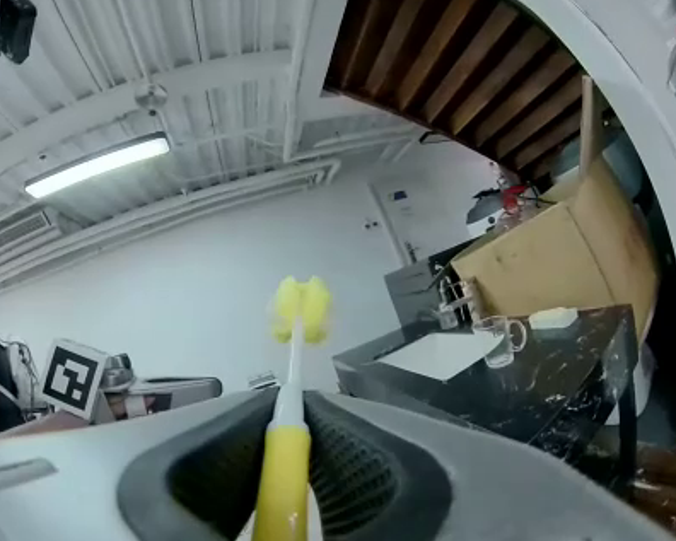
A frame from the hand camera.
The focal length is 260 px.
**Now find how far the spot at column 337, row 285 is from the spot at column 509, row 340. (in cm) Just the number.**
245.4

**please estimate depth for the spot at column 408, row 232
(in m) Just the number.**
3.343

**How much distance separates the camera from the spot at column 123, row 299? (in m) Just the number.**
2.217

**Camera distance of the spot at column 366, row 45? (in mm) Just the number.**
1513

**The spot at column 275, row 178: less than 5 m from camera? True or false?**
true

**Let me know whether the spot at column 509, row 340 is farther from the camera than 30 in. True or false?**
false

